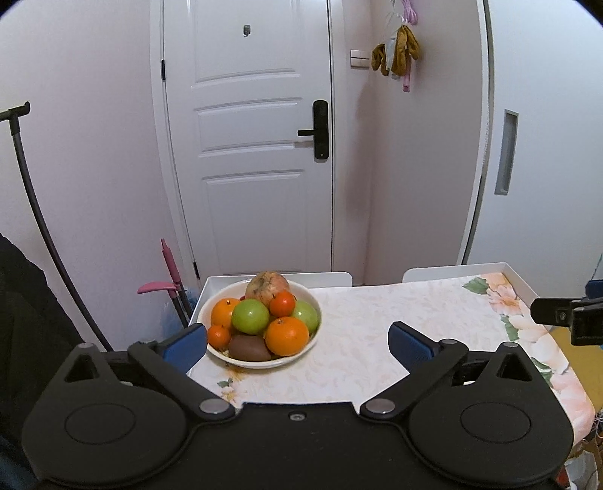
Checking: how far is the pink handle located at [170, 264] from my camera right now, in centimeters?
59.8 centimeters.

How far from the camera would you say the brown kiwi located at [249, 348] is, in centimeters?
36.2 centimeters.

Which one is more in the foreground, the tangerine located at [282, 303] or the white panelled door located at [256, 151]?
The tangerine.

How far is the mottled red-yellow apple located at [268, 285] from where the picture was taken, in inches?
16.2 inches.

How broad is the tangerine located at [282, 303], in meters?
0.033 meters.

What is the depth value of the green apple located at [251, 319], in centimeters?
36.8 centimeters.

